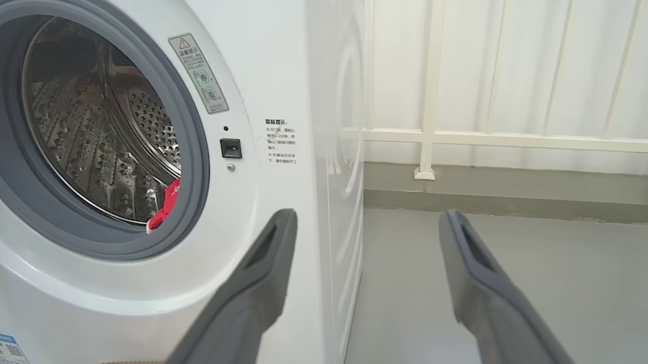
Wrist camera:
Operator: Which one's further back, point <43, 285> or point <580, 215>?
A) point <580, 215>
B) point <43, 285>
Robot: A
Operator: Need depth of point <392, 28> from the camera.
A) 3749 mm
B) 2177 mm
C) 1264 mm
Robot: C
Operator: Could you figure out which of point <252, 142> and point <372, 184> is farther away?
A) point <252, 142>
B) point <372, 184>
Robot: B
Operator: Say whether point <314, 350> is located less than 400 mm from the camera that shot this.
A) Yes
B) No
Robot: B
